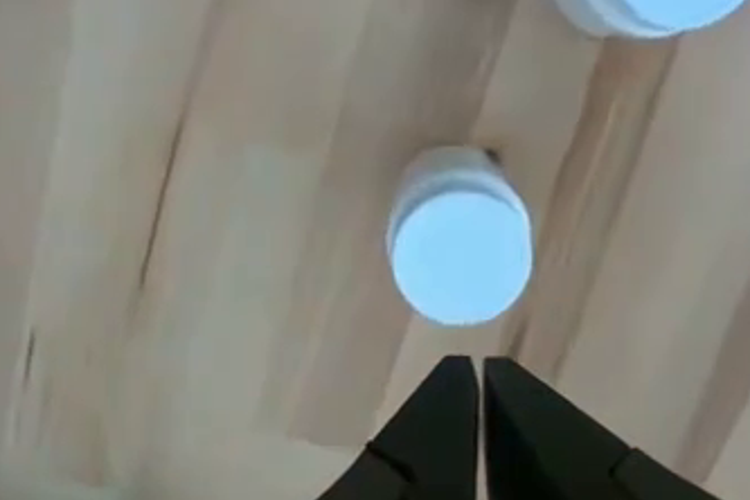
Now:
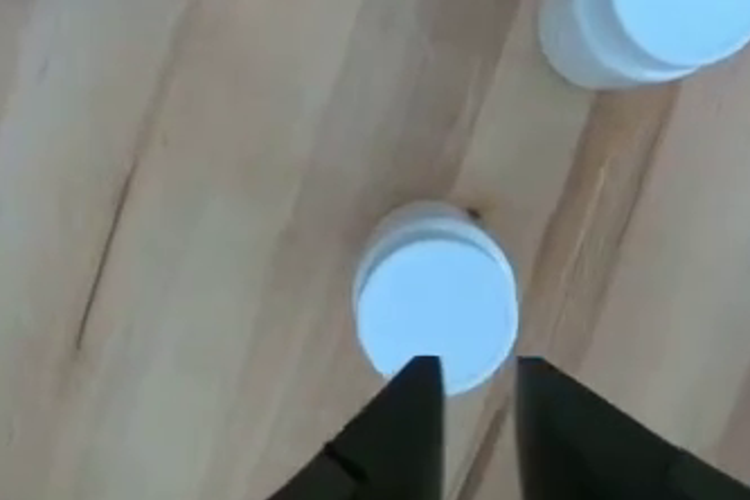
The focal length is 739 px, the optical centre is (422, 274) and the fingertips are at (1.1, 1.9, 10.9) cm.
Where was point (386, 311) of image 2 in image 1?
[416, 260]
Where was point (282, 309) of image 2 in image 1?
[324, 244]
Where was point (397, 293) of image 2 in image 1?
[426, 242]
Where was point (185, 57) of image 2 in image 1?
[224, 17]
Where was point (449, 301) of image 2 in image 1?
[471, 248]
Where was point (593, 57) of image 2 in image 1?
[598, 14]
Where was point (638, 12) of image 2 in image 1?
out of view
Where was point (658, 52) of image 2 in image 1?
[654, 20]
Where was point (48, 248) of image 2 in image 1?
[111, 197]
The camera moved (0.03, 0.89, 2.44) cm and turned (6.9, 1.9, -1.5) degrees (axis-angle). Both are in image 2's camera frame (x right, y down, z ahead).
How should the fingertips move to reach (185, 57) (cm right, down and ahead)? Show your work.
In image 1: (224, 17)
Lens distortion: small
Without the rotation = (224, 17) rotated by (-6.9, -1.9, 1.5) degrees = (210, 106)
Parallax in y = 106 - 57 = 49 px
Pixels from centre = 106 - 274 = -168 px
Depth = (focal length * move down - pixels from centre * move ahead) / parallax = (739 * 0.89 - (-168) * 2.44) / 49 = (657.71 - (-409.92)) / 49 = 1067.63 / 49 = 21.8 cm
Right of the camera = (x - centre x) * depth / focal length = (185 - 422) * 21.8 / 739 = -7.0 cm
Down from the camera = (y - centre y) * depth / focal length = (57 - 274) * 21.8 / 739 = -6.4 cm
Offset = (right, down, depth) - fingertips = (-7.0, -6.4, 21.8) - (1.1, 1.9, 10.9) = (-8.1, -8.3, 10.9) cm
Would closing now pinch that exact spot? no
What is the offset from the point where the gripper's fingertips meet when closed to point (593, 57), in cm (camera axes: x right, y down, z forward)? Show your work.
In image 1: (598, 14)
Lens distortion: small
Without the rotation = (598, 14) rotated by (-6.9, -1.9, 1.5) degrees = (572, 116)
Parallax in y = 116 - 57 = 59 px
Pixels from centre = 116 - 274 = -158 px
Depth = (focal length * move down - pixels from centre * move ahead) / parallax = (739 * 0.89 - (-158) * 2.44) / 59 = (657.71 - (-385.52)) / 59 = 1043.23 / 59 = 17.7 cm
Right of the camera = (x - centre x) * depth / focal length = (593 - 422) * 17.7 / 739 = 4.1 cm
Down from the camera = (y - centre y) * depth / focal length = (57 - 274) * 17.7 / 739 = -5.2 cm
Offset = (right, down, depth) - fingertips = (4.1, -5.2, 17.7) - (1.1, 1.9, 10.9) = (3.0, -7.1, 6.8) cm
Would closing now pinch that exact spot? no
